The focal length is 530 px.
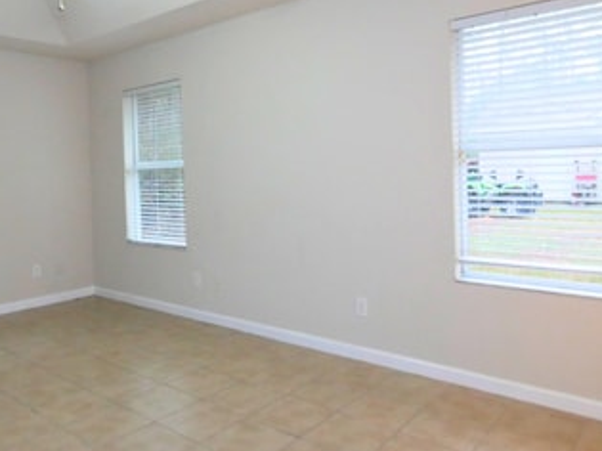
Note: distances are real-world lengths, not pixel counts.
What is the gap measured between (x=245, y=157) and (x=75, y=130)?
217cm

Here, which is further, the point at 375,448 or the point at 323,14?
the point at 323,14

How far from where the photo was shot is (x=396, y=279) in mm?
3262

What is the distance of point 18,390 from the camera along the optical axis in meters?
2.99

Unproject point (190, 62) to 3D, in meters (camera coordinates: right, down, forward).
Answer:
(-0.92, -1.34, 4.13)

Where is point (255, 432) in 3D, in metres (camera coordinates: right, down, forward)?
(-0.23, 0.96, 2.57)

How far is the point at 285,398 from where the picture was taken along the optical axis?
9.65 ft

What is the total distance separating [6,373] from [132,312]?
1.45m

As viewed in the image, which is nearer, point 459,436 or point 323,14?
point 459,436

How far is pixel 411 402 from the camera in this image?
290cm

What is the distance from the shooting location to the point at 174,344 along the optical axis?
12.4ft

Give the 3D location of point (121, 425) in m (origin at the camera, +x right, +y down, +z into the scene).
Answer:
(-0.90, 0.97, 2.62)

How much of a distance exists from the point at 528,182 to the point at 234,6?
86.2 inches

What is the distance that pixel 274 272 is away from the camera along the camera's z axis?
3.83 meters

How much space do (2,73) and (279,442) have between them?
3.93m

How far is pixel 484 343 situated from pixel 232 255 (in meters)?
1.87

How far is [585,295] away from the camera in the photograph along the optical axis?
270 centimetres

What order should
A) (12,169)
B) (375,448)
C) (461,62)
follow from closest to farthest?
(375,448), (461,62), (12,169)

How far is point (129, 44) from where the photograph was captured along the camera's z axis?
174 inches

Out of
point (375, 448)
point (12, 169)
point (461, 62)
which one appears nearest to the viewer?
point (375, 448)

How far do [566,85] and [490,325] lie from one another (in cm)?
127

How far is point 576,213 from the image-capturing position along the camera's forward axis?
2.70 m

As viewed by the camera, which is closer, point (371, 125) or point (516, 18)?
point (516, 18)
